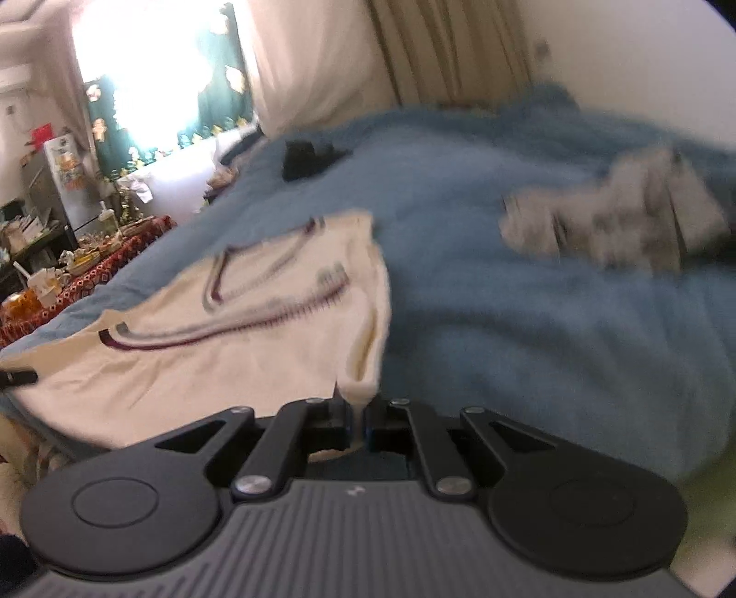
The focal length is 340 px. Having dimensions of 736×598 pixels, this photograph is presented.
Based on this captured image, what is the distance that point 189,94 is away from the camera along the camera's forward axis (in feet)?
5.695

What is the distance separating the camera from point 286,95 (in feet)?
5.425

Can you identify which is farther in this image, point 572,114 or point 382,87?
point 382,87

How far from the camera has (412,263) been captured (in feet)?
0.937

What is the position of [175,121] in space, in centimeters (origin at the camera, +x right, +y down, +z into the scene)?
(-123.1, -124.5, 185.1)

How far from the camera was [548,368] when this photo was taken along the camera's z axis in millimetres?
157

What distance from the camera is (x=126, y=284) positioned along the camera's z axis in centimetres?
54.4

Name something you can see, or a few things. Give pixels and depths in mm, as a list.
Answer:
- crumpled grey garment (612, 226): 224 mm

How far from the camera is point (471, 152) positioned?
55.0 cm

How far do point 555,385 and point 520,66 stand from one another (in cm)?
191.8

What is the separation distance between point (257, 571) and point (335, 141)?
1604mm

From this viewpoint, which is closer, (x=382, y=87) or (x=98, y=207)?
(x=382, y=87)

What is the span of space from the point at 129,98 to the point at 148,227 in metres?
1.322

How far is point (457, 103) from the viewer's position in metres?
1.529

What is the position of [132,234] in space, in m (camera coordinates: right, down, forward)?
(-1.100, -0.345, 1.405)

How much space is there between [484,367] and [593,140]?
3.049 ft

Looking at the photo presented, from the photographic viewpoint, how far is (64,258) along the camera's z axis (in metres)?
1.227
